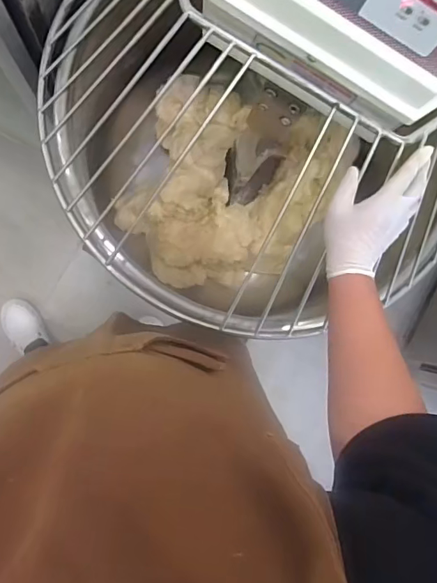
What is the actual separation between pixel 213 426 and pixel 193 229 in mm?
756

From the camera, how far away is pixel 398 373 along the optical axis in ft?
1.523

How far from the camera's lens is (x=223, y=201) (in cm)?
103.1

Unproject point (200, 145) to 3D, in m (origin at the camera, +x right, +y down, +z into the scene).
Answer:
(-0.037, -0.308, 0.967)

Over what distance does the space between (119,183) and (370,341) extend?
0.763m

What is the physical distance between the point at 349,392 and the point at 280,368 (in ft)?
3.417

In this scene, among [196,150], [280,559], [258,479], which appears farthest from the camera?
[196,150]

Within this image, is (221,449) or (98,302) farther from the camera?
(98,302)

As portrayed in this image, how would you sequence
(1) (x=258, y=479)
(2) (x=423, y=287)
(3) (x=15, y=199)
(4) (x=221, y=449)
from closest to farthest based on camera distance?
(1) (x=258, y=479)
(4) (x=221, y=449)
(3) (x=15, y=199)
(2) (x=423, y=287)

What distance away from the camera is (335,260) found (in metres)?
0.549

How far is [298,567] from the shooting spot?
20.0cm

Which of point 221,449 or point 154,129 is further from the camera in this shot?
point 154,129

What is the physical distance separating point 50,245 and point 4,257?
0.144 metres

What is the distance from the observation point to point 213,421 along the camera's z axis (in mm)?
314

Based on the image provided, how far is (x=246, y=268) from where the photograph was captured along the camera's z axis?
110.6cm

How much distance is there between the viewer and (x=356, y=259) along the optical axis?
540 millimetres

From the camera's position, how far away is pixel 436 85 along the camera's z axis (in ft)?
1.655

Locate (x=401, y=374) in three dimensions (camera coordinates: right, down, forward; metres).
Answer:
(0.185, 0.084, 0.462)

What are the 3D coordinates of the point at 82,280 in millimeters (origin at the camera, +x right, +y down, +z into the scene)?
(-436, -36, 1463)

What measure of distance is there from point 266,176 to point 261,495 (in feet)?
3.098

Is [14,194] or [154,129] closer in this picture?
[154,129]

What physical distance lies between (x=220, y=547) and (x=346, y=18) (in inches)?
20.26

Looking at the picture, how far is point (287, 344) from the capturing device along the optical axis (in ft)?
4.880
